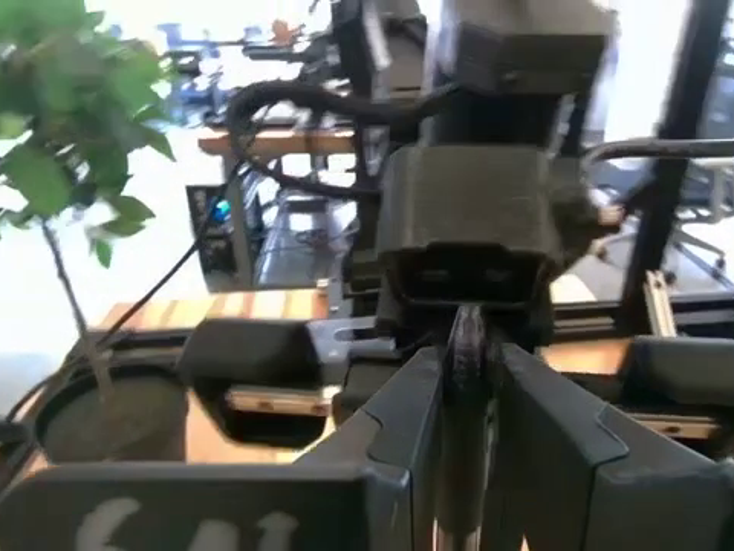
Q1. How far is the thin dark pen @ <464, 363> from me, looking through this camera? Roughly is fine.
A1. 0.11 m

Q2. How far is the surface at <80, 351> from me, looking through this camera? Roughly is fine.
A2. 0.67 m

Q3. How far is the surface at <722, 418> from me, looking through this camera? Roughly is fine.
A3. 0.14 m

